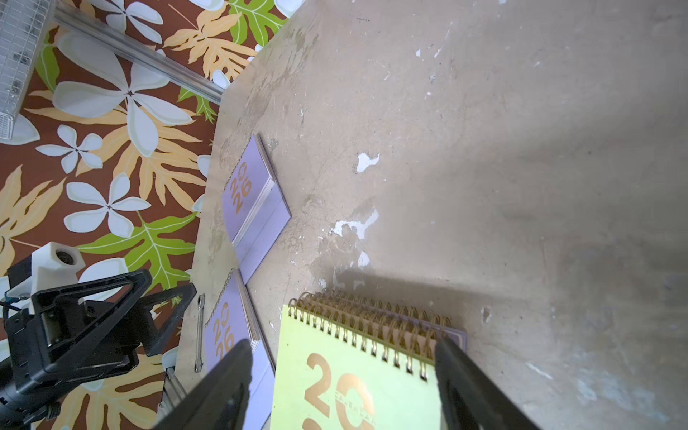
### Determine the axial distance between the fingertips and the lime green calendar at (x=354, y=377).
1.4 inches

